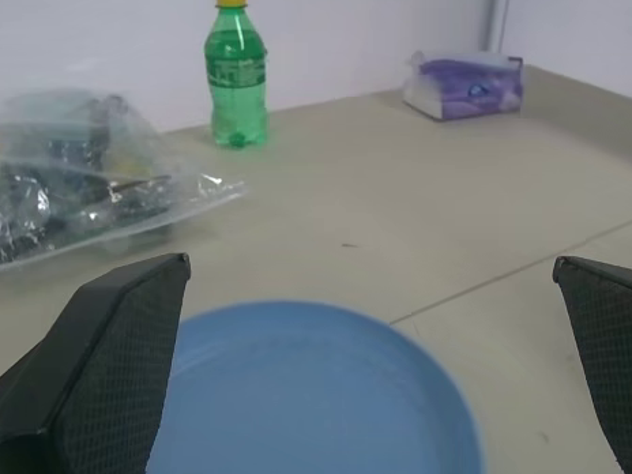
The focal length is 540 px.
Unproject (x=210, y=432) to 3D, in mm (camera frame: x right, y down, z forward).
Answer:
(-55, 102, 283)

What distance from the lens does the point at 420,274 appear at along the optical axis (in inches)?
15.86

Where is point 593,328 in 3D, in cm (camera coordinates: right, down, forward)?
(4.7, 1.6, 9.0)

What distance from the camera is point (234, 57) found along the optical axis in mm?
555

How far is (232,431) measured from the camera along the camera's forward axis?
0.28 meters

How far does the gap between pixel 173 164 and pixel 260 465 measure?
0.26 metres

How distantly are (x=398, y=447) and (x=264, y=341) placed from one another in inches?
4.19

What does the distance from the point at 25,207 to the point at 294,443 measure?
0.26 metres

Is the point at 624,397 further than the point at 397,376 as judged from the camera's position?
No

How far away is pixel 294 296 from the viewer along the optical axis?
1.260 ft

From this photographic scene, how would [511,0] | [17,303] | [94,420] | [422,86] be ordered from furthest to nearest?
[511,0], [422,86], [17,303], [94,420]

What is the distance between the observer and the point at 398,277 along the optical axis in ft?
1.32

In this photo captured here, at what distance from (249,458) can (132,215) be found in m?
0.21

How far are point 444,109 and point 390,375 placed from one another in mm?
448

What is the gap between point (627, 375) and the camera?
0.08 m

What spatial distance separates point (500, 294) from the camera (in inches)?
14.93

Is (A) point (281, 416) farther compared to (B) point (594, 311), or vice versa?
(A) point (281, 416)

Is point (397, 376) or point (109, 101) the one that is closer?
point (397, 376)

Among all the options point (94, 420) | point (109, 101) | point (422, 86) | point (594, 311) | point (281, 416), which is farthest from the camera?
point (422, 86)

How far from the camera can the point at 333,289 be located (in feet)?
1.28

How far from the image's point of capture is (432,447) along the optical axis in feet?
0.87

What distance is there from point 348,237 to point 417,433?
0.665ft

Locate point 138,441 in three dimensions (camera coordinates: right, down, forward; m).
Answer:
(-0.026, 0.030, 0.079)
